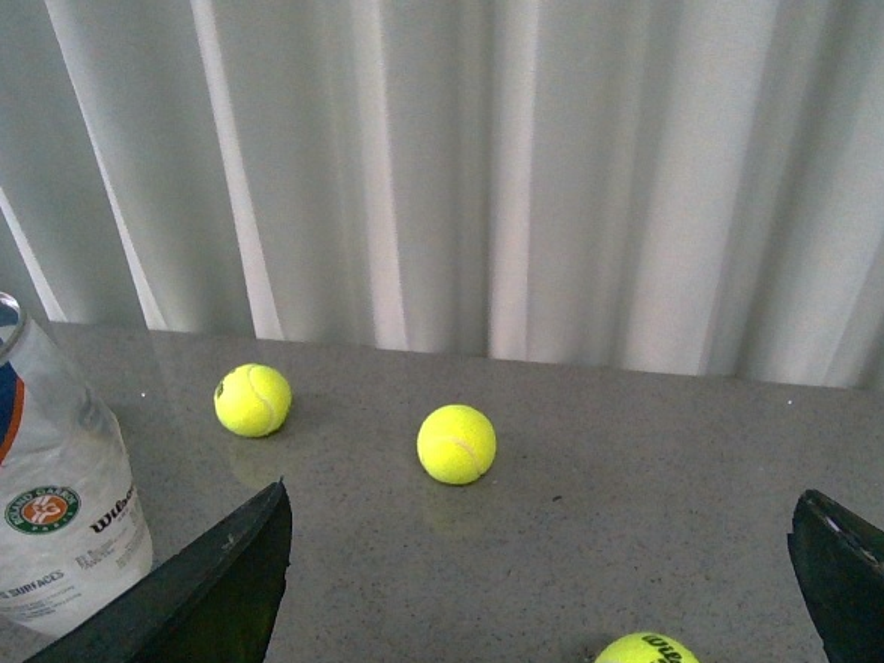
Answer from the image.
What forward advance puts the fingertips level with the can located at (60,514)?
14.8 cm
how much do we shift the wrist sideways to center the fingers on the can located at (60,514)
left by 22.3 cm
Compute the up-down displacement of the can located at (60,514) from the gripper's pointing axis in the end effector's frame.
down by 14.6 cm
